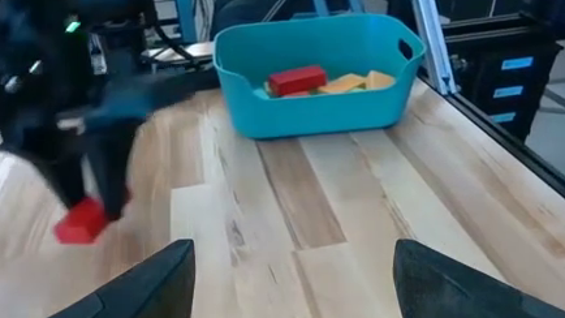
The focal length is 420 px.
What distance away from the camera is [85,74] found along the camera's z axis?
27.1cm

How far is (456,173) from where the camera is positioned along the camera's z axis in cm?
37.8

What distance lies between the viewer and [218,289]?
280 millimetres

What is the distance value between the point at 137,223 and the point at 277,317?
0.487ft

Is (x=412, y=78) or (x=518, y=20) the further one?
(x=518, y=20)

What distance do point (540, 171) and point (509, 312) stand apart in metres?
0.36

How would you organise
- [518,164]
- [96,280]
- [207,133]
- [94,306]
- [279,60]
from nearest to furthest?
[94,306] → [96,280] → [518,164] → [207,133] → [279,60]

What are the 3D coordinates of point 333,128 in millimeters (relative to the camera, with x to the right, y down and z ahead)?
(51, -30, 432)

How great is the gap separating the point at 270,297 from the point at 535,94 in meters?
0.57

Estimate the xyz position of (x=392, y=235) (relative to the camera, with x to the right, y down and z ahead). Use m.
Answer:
(0.082, 0.057, 0.317)

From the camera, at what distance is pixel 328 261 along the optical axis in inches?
11.73

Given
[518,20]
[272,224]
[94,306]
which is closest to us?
[94,306]

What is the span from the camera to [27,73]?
251mm

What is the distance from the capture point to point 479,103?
0.64 meters

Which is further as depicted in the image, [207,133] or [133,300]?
[207,133]

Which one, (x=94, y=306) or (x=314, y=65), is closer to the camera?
(x=94, y=306)

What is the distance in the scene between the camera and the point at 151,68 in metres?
0.55

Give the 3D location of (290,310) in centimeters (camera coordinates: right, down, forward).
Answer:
(0.5, 9.7, 26.4)

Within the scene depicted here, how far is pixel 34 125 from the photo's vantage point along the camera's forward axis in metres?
0.26

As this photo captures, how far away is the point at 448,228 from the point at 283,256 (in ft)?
0.41

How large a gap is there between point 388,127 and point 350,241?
17.2 cm

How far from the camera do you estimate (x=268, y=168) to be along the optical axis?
1.298ft
